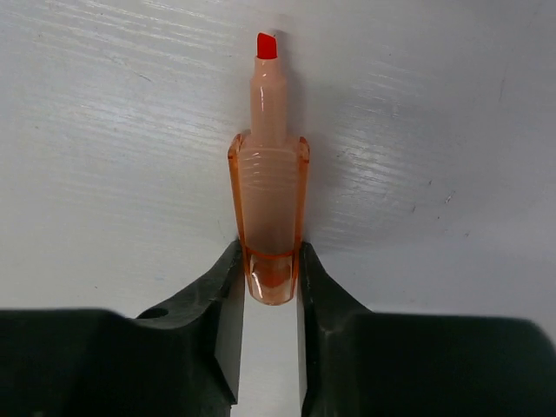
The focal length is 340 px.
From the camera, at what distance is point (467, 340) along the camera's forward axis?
0.032m

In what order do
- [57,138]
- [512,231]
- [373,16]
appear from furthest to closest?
[512,231], [57,138], [373,16]

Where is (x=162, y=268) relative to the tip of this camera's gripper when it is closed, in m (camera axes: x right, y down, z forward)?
(-0.050, 0.009, 0.006)

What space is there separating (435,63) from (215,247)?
0.105 metres

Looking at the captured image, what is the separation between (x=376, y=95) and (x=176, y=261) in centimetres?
10.7

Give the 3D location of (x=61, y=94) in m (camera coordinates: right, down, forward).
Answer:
(-0.071, -0.035, 0.107)

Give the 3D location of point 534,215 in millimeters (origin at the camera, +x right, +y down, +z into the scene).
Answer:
(97, 4, 132)

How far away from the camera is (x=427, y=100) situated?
4.14 inches

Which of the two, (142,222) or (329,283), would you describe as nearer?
(329,283)

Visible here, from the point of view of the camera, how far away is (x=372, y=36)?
95 millimetres

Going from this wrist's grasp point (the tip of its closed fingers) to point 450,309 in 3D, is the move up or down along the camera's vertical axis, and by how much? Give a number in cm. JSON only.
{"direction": "down", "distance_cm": 3.3}

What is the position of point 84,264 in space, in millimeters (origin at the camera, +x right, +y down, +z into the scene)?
(-92, 27, 155)

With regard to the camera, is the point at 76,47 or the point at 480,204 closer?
the point at 76,47

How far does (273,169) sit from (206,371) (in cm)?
6.3

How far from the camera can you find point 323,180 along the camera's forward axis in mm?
124

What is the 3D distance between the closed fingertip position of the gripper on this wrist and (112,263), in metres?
0.073

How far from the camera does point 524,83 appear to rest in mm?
102

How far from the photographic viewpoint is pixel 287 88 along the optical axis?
0.104m

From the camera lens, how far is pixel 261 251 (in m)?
0.130

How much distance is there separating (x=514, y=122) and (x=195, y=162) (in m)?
0.108

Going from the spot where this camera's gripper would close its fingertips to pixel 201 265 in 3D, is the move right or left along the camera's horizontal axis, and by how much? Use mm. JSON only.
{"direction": "left", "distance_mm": 32}

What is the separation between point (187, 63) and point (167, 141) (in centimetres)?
2.8

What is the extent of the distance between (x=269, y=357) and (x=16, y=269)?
13.8 cm

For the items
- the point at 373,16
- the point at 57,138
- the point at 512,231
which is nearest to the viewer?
the point at 373,16

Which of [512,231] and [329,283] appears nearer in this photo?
[329,283]

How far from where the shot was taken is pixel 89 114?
111 mm

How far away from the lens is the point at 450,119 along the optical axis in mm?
109
